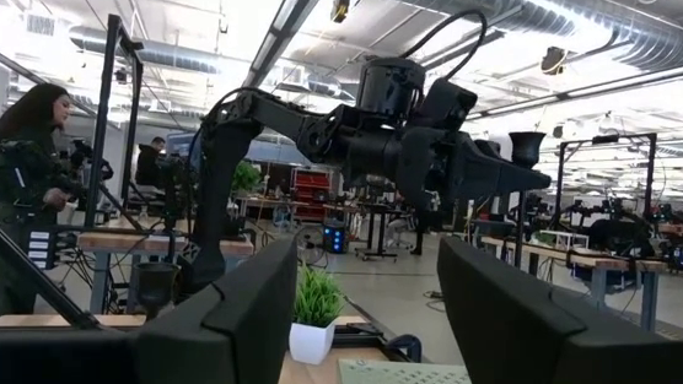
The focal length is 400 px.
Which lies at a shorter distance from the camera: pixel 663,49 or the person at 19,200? person at 19,200
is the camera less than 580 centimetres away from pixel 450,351 yep
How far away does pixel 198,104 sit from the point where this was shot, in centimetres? 522.3
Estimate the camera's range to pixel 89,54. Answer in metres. 4.460
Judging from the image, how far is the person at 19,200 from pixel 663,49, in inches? 180.5
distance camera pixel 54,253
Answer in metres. 1.821
